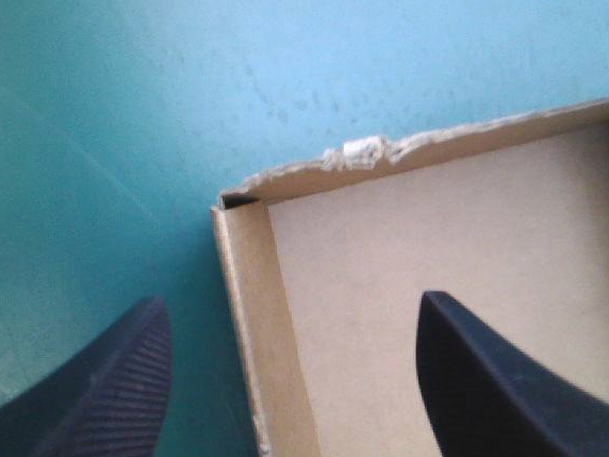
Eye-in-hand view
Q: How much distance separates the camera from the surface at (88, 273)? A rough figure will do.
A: 25 centimeters
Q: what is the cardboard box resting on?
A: the cardboard box is on a blue-teal surface.
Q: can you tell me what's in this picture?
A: a close-up of the corner of an open, shallow cardboard box on a blue-teal surface, with two dark, blurry gripper fingers at the bottom edge.
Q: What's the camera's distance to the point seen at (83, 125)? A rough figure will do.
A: 25 centimeters
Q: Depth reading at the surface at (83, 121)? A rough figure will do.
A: 25 centimeters
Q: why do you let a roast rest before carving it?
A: so it keeps its juices
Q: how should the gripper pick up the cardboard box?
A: pinch one side wall gently
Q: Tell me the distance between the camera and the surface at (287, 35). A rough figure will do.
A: 26 centimeters
